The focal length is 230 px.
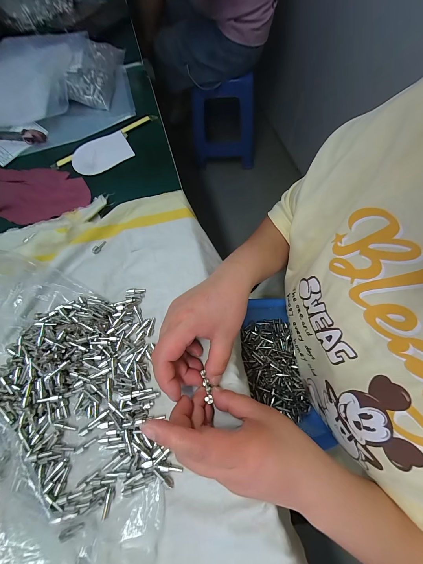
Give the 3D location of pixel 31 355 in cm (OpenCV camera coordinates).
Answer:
(-19.7, 8.1, 25.5)

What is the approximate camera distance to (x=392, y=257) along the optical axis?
0.613 ft

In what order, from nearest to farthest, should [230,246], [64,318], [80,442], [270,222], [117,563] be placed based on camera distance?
[117,563], [80,442], [64,318], [270,222], [230,246]

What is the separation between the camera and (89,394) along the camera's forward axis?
241mm

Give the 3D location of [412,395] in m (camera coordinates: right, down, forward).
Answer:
(0.149, 0.084, 0.172)

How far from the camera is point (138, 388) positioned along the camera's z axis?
0.804 ft

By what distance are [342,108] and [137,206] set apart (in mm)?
1724

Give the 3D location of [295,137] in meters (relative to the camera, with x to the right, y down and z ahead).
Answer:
(0.549, -0.941, 1.518)

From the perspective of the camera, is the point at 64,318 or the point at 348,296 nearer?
the point at 348,296

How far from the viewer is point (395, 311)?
0.602ft

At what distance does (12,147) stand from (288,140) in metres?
1.558

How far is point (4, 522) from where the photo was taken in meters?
0.205

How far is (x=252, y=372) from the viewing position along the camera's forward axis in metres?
0.369

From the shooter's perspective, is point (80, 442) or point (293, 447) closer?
point (293, 447)

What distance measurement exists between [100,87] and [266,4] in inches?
31.60

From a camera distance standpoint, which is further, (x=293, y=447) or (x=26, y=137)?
(x=26, y=137)

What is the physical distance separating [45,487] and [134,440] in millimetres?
87

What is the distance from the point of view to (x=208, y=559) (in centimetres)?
19.2

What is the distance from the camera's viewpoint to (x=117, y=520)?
0.204 m

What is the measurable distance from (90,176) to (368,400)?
462 millimetres

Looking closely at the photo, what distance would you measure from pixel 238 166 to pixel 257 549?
5.513ft

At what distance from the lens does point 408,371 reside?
177mm

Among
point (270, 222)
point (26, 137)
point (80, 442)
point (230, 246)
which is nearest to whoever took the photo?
point (80, 442)
